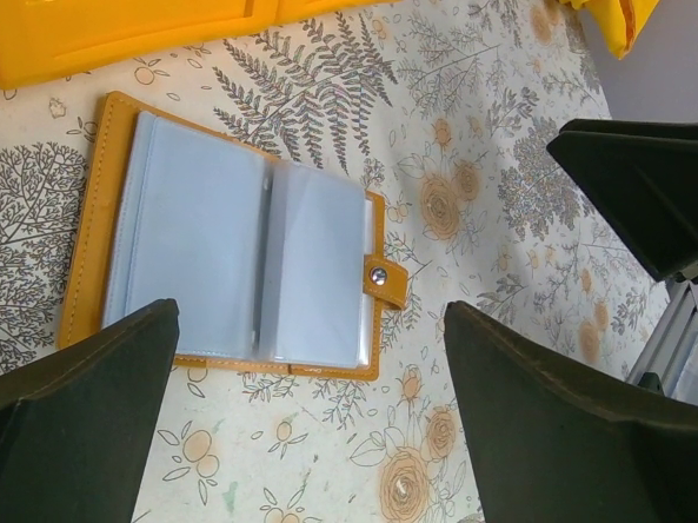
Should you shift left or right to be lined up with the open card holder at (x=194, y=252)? My answer: left.
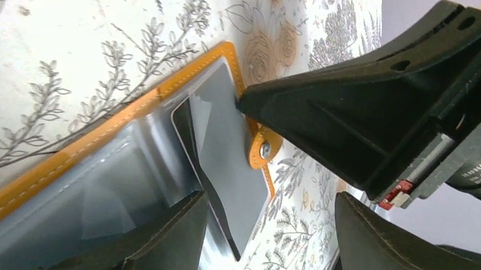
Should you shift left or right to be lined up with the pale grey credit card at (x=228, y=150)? My answer: left.
